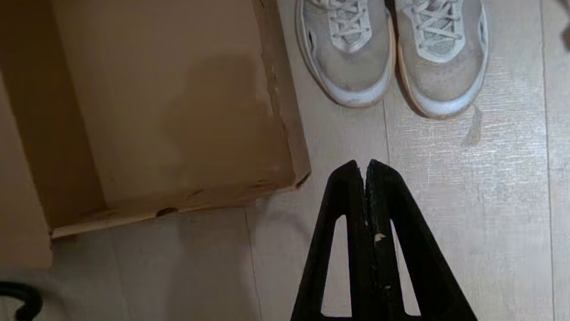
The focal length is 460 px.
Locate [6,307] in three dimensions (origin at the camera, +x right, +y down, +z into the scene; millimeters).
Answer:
(-437, 233, 741)

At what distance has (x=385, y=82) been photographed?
54.3 centimetres

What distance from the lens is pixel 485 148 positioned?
577 millimetres

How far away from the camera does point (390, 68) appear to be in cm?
54.5

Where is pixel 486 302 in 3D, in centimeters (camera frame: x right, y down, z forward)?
(28.0, 19.8, 59.9)

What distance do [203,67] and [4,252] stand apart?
14.05 inches

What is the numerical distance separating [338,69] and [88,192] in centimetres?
39.4

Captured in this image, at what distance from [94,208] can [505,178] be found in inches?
22.33

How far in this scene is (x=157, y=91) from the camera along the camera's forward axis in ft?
2.141

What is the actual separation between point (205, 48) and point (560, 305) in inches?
23.43

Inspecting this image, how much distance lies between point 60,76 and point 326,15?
14.95 inches

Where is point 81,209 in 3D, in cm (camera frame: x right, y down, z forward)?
(-27.7, 6.9, 64.9)

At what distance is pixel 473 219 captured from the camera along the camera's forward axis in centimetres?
58.9

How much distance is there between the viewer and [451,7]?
0.503 metres

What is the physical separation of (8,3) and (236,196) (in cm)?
36.6

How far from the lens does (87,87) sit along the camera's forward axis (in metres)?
0.672

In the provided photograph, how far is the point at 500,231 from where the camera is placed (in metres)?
0.584

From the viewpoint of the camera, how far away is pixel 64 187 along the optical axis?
2.049ft
